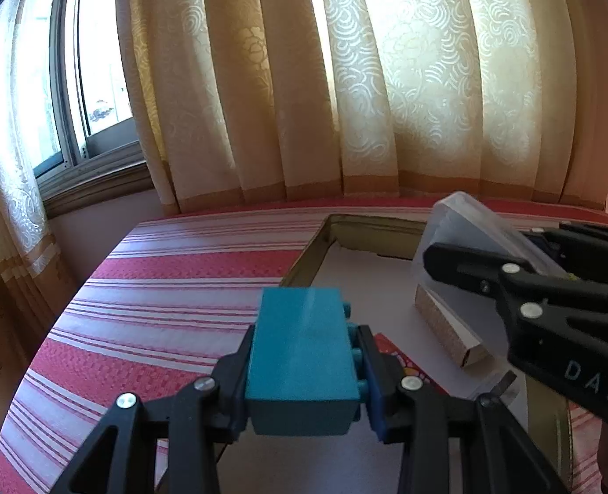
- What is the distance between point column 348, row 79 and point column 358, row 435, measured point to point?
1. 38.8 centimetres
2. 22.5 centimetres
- 1
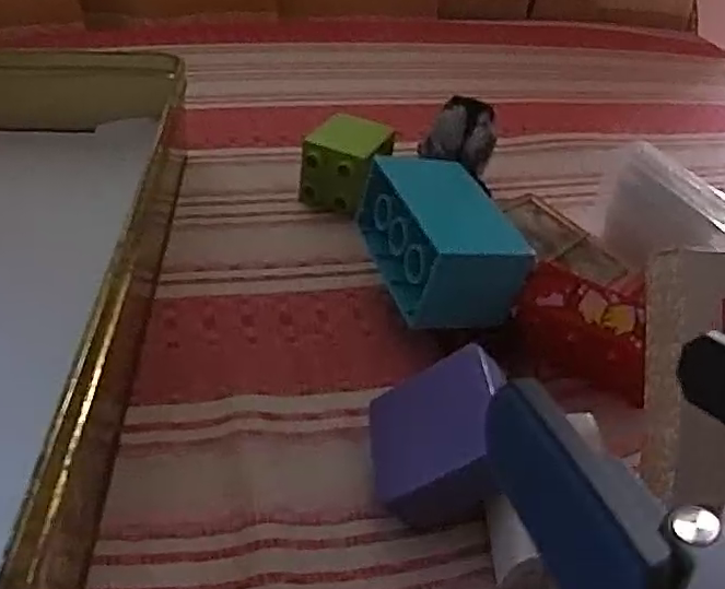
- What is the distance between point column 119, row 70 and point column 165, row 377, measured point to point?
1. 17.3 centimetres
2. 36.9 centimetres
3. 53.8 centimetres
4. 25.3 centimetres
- 1
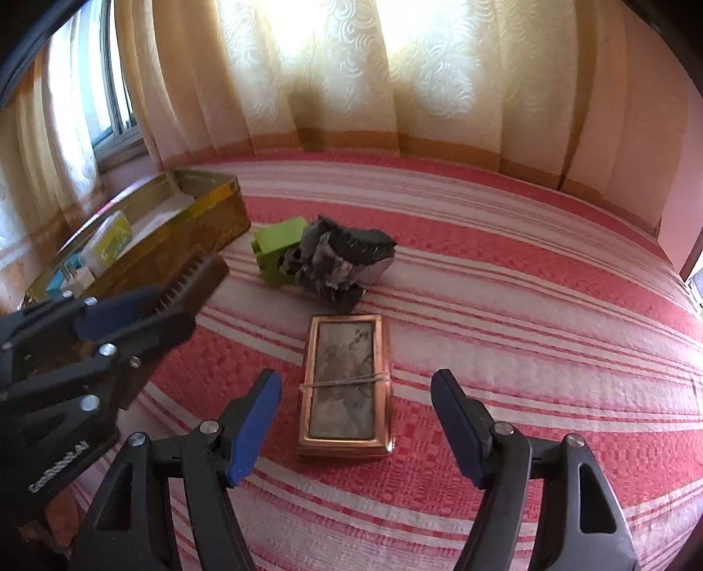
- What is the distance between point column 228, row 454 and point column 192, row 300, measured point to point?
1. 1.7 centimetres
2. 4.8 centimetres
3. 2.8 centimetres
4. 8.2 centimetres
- 4
